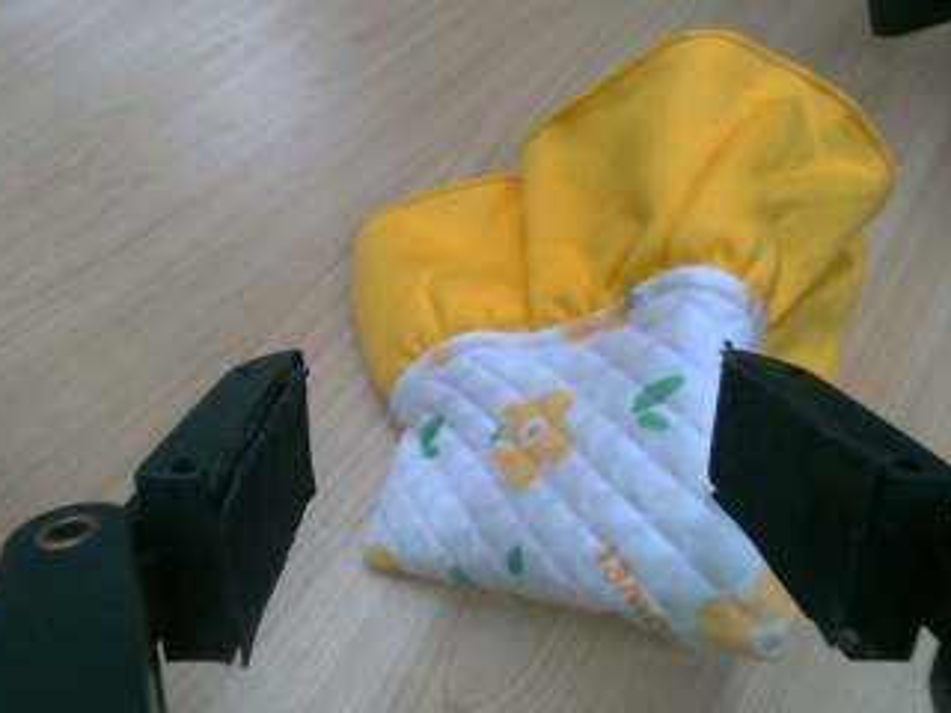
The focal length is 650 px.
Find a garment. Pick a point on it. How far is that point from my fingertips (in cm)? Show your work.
Where the fingertips would meet: pixel (501, 399), depth ~ 11.4 cm
Garment: pixel (619, 369), depth ~ 16.5 cm
Forward = object depth - fingertip depth = 16.5 - 11.4 = 5.1 cm
Right of the fingertips ~ 3.5 cm
Down from the fingertips ~ -0.4 cm
Distance = sqrt(forward**2 + right**2 + down**2) = sqrt(5.1**2 + 3.5**2 + (-0.4)**2) = 6.2 cm
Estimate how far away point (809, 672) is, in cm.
18.8
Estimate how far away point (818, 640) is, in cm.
19.2
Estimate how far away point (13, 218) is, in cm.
27.8
